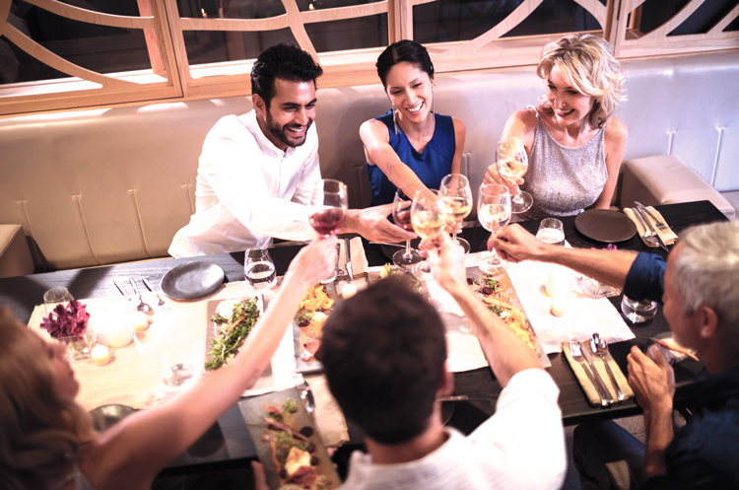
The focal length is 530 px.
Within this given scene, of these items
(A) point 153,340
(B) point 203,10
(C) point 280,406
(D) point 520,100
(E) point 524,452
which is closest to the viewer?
(E) point 524,452

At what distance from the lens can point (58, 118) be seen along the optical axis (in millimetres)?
2695

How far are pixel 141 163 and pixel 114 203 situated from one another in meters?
0.28

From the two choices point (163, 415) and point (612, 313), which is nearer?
point (163, 415)

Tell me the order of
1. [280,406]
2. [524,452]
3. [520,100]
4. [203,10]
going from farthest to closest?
[203,10]
[520,100]
[280,406]
[524,452]

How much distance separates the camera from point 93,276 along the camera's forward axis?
1.86m

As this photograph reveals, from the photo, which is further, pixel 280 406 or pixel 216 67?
pixel 216 67

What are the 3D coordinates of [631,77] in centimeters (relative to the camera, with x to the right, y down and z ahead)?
(145, -93, 291)

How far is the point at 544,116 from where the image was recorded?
2.47 m

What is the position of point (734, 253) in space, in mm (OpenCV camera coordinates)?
(765, 19, 1104)

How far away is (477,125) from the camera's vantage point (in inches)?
115

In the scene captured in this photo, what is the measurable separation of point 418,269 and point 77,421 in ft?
3.47

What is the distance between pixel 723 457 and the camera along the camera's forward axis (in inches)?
42.9

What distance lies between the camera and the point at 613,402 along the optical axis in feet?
4.29

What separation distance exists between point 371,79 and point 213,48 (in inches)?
137

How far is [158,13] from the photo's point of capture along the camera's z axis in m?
2.69

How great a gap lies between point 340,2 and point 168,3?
3.48 metres

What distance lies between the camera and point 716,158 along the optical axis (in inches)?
123

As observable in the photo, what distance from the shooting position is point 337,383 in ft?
2.84

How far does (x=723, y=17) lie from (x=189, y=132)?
3.15 meters

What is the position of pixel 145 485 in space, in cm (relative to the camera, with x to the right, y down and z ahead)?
(-46, 49, 108)

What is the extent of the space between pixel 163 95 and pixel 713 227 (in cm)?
269

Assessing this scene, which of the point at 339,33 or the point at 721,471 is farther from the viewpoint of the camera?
the point at 339,33
